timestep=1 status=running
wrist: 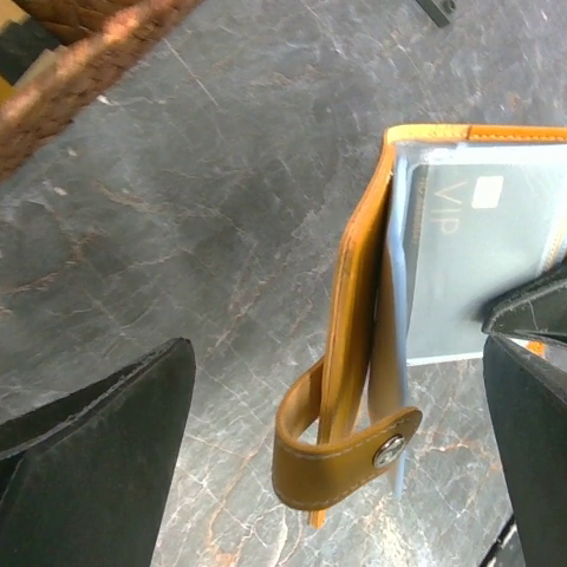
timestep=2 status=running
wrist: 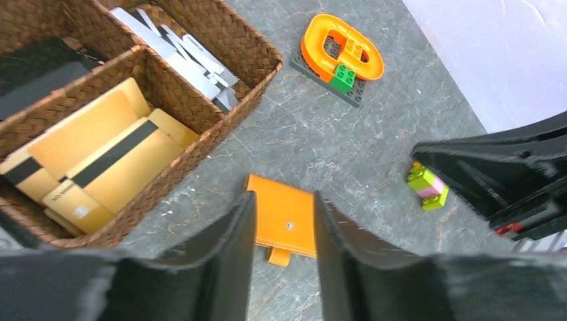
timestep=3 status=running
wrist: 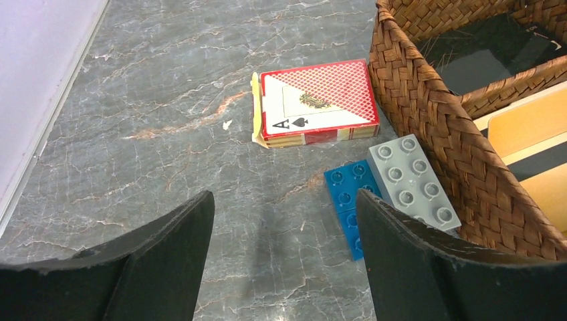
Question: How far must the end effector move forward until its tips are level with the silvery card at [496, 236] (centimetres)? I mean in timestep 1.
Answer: Approx. 4.2 centimeters.

